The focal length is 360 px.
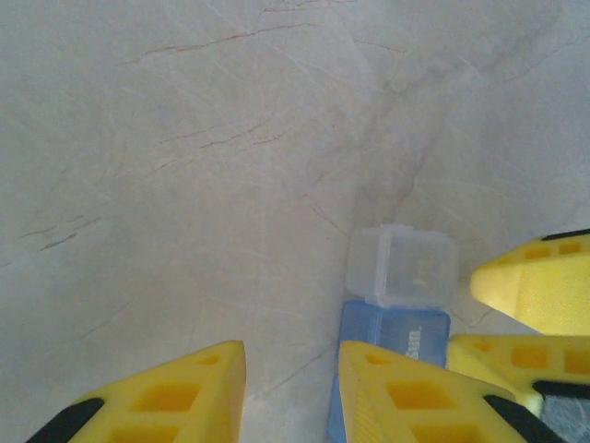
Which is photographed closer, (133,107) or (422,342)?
(133,107)

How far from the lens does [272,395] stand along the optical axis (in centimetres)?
13.1

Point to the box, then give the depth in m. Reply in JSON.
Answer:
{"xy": [396, 334], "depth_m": 0.130}

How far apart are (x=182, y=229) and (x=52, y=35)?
0.065 metres

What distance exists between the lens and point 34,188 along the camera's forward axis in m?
0.098

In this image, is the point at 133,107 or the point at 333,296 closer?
the point at 133,107

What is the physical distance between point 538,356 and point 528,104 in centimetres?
15.4

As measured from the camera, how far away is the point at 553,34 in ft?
0.699

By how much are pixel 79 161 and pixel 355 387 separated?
94mm

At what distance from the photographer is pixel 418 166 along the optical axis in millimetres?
163

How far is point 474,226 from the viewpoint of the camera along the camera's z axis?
182 millimetres

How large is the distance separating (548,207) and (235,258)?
194 millimetres

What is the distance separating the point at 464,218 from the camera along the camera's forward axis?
0.178 metres

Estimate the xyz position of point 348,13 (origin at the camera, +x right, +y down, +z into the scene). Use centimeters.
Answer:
(2.4, -8.4, 14.5)

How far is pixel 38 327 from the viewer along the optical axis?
99 millimetres

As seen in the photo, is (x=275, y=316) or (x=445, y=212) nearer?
(x=275, y=316)

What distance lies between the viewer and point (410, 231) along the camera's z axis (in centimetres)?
16.1

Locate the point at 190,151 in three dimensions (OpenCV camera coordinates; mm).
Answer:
(-32, -23, 117)
